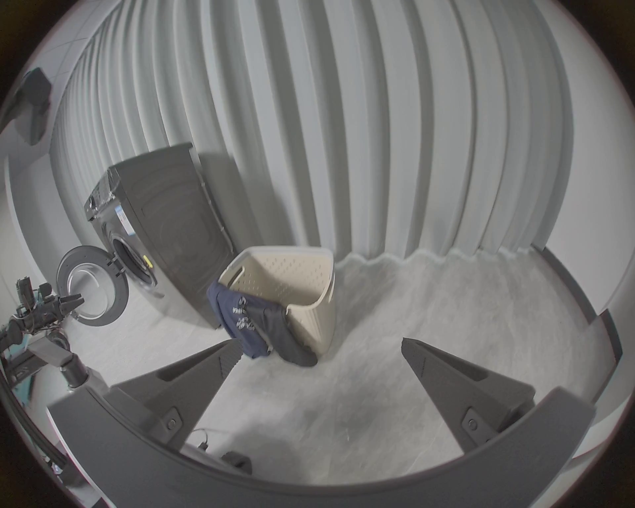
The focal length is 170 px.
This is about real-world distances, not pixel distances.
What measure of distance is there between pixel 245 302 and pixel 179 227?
1.447 feet

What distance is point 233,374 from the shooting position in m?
0.581

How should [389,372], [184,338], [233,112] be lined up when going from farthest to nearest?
[184,338], [233,112], [389,372]

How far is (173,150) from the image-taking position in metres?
0.500

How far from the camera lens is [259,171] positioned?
31.55 inches

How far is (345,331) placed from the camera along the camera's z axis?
693mm

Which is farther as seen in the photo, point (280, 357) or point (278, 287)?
point (278, 287)

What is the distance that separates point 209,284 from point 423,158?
3.757ft

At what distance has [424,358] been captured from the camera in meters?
0.075

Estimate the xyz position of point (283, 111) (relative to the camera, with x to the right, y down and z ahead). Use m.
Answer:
(-0.147, -0.600, 0.590)

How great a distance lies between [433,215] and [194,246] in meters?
1.204

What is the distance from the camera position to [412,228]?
84.1 centimetres

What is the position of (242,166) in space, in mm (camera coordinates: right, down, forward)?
(-364, -421, 738)

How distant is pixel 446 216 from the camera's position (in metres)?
0.779

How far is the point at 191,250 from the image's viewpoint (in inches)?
25.01

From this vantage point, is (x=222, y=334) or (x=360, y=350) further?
(x=222, y=334)

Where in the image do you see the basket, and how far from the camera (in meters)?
(290, 280), 0.738 meters

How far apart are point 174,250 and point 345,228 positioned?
0.822 meters
